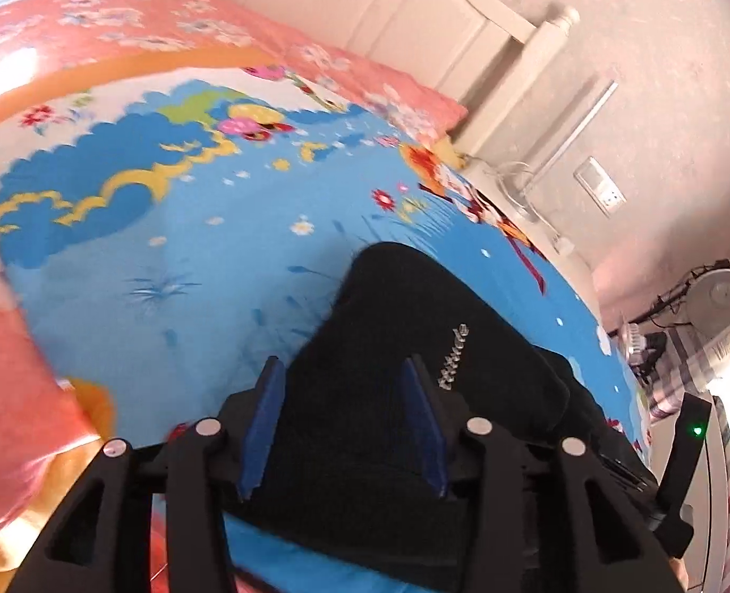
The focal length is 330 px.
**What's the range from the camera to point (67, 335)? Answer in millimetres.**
Depth: 134 millimetres.

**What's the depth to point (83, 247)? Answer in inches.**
Point (83, 247) sits about 6.5 inches away.

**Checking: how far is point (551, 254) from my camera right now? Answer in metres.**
Depth: 0.694 metres.

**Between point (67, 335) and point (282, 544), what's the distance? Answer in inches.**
I get 6.8 inches.

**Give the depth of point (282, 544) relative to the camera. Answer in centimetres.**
13.4 centimetres.

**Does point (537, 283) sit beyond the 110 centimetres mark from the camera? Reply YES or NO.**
NO

